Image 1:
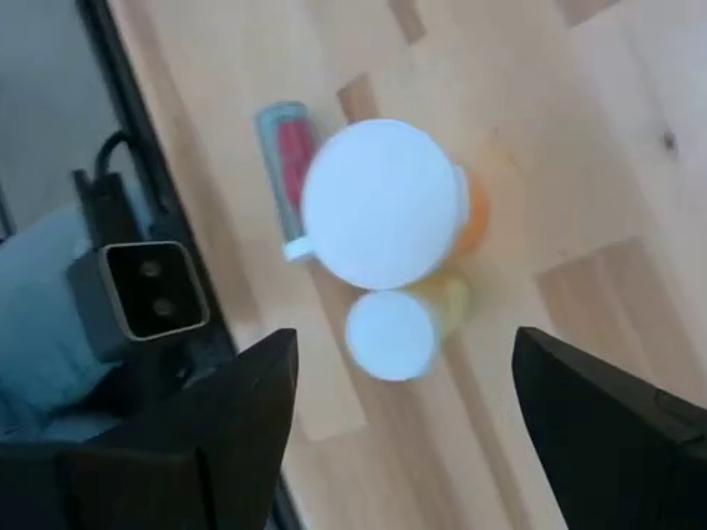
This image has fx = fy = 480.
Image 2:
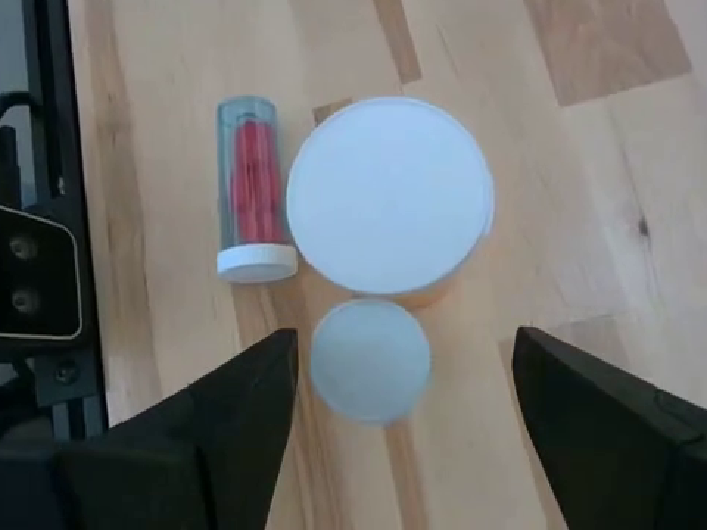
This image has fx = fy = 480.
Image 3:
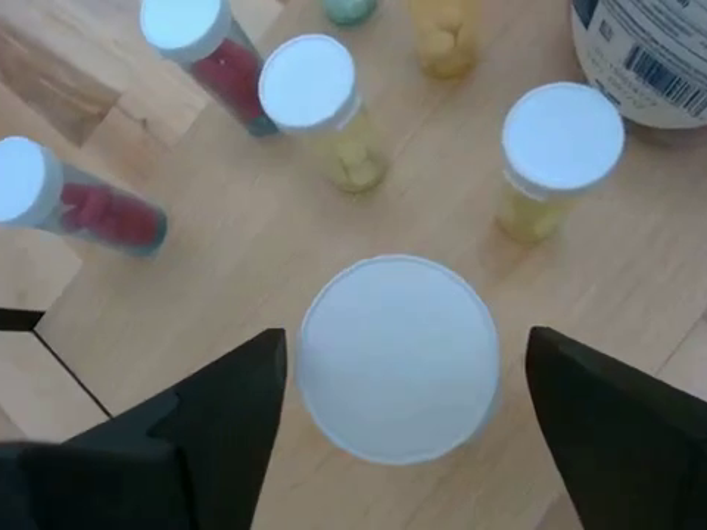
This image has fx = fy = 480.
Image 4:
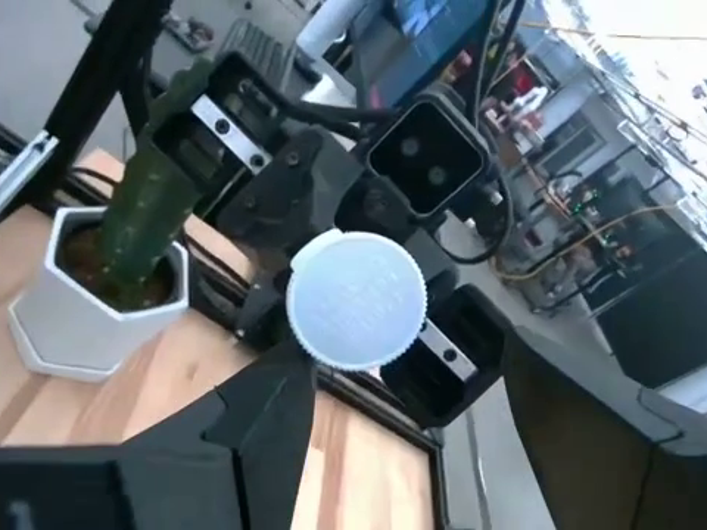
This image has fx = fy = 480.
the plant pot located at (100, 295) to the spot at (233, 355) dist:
272mm.
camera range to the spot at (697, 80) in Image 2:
160mm.
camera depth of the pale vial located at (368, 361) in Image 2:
111mm.
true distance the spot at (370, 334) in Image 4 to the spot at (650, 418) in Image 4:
47mm.
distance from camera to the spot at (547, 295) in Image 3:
161mm.
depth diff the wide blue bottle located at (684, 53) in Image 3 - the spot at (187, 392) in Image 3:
58mm.
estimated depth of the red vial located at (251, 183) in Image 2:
167mm.
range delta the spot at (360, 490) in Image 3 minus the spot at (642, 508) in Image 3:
98mm.
